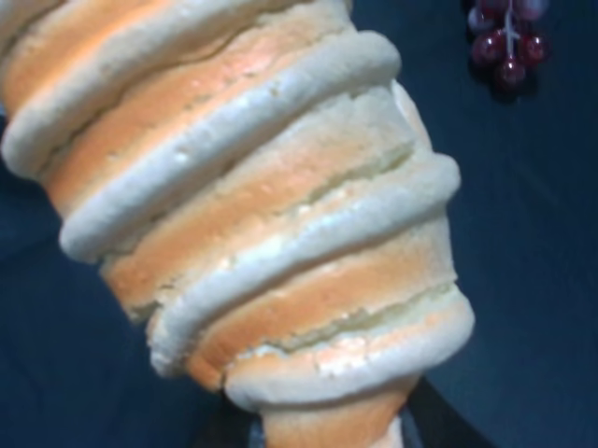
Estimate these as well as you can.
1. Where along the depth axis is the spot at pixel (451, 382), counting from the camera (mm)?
330
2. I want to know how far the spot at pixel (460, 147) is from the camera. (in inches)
13.5
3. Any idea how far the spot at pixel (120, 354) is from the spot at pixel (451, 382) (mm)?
188
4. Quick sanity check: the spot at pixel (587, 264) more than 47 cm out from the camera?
No
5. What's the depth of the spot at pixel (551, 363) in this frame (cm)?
34.0
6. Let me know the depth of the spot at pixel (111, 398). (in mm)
302
